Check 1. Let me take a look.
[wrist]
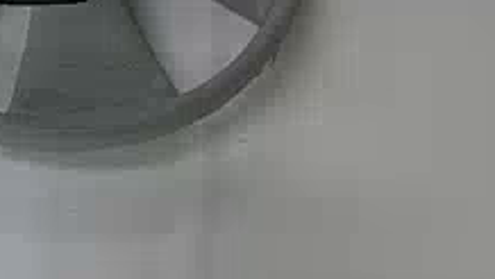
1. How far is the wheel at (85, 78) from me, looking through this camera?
30.1 cm
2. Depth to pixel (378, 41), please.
37.0 cm
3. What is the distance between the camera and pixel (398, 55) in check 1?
37.2 cm
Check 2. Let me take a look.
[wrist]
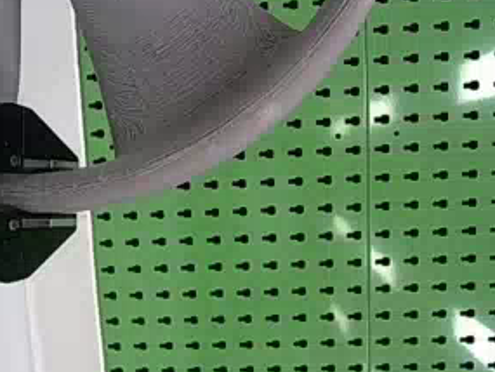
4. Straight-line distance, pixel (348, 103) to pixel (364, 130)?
5.5 cm
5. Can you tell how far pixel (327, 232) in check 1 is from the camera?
33.6 cm
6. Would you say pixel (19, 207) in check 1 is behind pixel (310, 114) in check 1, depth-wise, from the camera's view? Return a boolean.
false
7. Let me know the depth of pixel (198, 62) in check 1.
33.4 cm
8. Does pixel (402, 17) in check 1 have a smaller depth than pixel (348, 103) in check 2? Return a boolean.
true
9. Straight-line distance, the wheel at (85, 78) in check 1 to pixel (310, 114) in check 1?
14.5 cm
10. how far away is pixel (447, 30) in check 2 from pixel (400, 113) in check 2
15.6 cm
